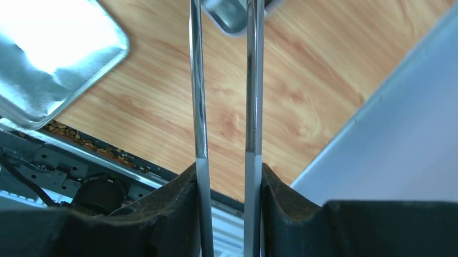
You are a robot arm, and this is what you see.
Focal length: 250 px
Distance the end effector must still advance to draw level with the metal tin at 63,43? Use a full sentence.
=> The forward distance from the fingertips along the gripper's axis to the metal tin at 63,43 is 18.1 cm.
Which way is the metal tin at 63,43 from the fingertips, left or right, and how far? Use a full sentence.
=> For the fingers to line up with the metal tin at 63,43, the hand should shift 20.0 cm left.
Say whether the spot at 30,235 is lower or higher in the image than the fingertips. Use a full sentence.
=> In the image, the spot at 30,235 appears lower than the fingertips.
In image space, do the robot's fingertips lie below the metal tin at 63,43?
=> Yes.
